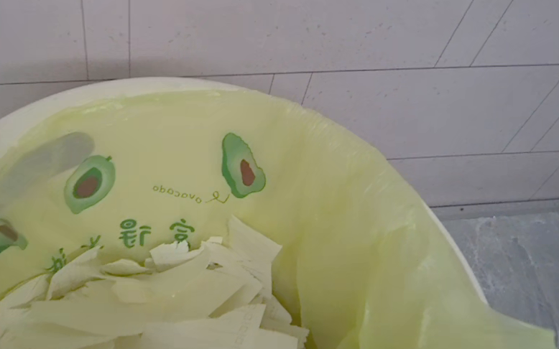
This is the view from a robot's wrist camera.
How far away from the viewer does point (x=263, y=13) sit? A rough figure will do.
0.40 metres
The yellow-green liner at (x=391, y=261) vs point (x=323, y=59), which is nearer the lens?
the yellow-green liner at (x=391, y=261)
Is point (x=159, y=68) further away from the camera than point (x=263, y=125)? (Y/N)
Y
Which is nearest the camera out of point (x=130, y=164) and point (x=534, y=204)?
point (x=130, y=164)
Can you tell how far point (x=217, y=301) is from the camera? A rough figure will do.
0.31 metres
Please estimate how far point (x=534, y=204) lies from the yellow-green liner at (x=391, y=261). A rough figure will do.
0.54 metres
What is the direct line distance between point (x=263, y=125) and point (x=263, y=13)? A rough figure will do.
0.15 metres
